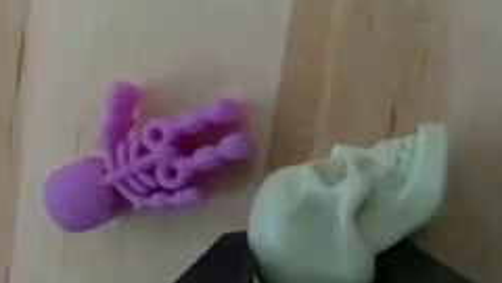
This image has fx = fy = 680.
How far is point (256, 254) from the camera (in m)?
0.10
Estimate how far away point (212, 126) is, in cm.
10.8
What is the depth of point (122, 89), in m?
0.11
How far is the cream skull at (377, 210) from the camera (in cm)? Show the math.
True size ≈ 2.7 cm
Endpoints: (258, 260), (444, 183)
Size in pixels = √((444 - 258)² + (260 - 183)²) = 201 px
Depth = focal length · true size / size in pixels = 680 · 2.7 / 201 = 9.1 cm
